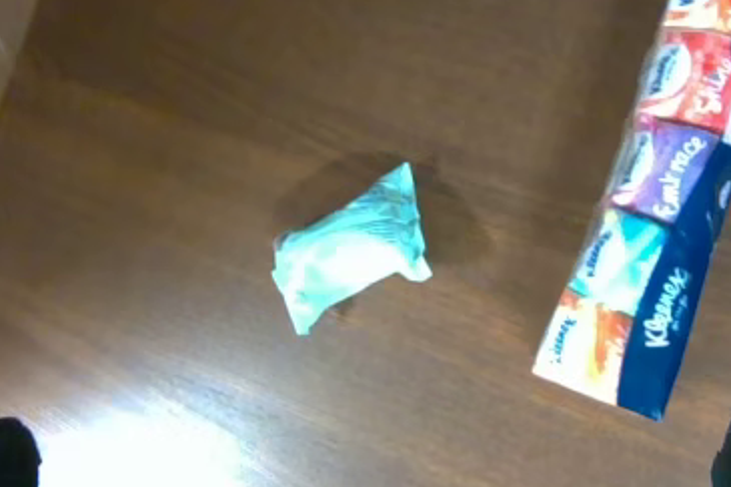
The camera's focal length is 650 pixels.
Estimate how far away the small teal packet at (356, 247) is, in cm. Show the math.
True size: about 10.8 cm
Opposite edges: (276, 284), (419, 219)
Size in the image = sqrt((419 - 276)^2 + (284 - 219)^2) = 157 px
Depth = focal length * true size / size in the image = 650 * 10.8 / 157 = 44.7 cm
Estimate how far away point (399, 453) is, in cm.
44.4
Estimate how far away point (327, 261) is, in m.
0.435
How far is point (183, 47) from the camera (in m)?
0.535
